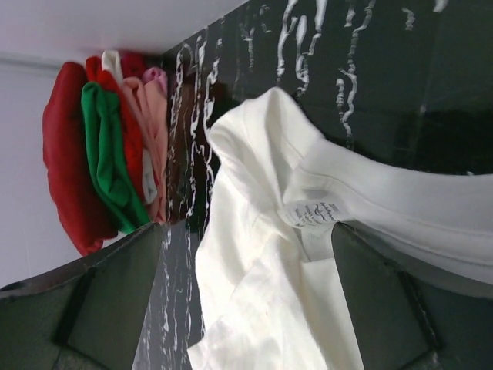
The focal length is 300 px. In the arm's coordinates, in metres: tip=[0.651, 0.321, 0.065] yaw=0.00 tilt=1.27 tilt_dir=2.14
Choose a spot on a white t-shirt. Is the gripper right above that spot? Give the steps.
White t-shirt: pixel (274, 308)
Spot straight below the gripper: (298, 225)
Error right in the image: about -0.018 m
Error up in the image: about -0.049 m
Image right, in the arm's axes = (cos(yaw), sin(yaw)) = (cos(0.00), sin(0.00)) = (1.000, 0.000)
Image up, in the arm's axes = (-sin(yaw), cos(yaw)) = (0.000, 1.000)
Move = error right * image right + error up * image up = -0.018 * (1.000, 0.000) + (-0.049) * (0.000, 1.000) = (-0.018, -0.049) m
New position = tip + move = (0.651, 0.321) + (-0.018, -0.049) = (0.633, 0.272) m
Distance to move = sqrt((-0.018)^2 + (-0.049)^2) = 0.052 m
Lined up (within 0.02 m)? 0.052 >= 0.02, so no
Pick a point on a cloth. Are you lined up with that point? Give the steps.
Cloth: pixel (85, 217)
Spot straight below the gripper: (298, 225)
Error right in the image: about -0.276 m
Error up in the image: about -0.001 m
Image right, in the arm's axes = (cos(yaw), sin(yaw)) = (cos(0.00), sin(0.00)) = (1.000, 0.000)
Image up, in the arm's axes = (-sin(yaw), cos(yaw)) = (0.000, 1.000)
Move = error right * image right + error up * image up = -0.276 * (1.000, 0.000) + (-0.001) * (0.000, 1.000) = (-0.276, -0.001) m
New position = tip + move = (0.651, 0.321) + (-0.276, -0.001) = (0.375, 0.320) m
Distance to move = sqrt((-0.276)^2 + (-0.001)^2) = 0.276 m
Lined up (within 0.02 m)? 0.276 >= 0.02, so no
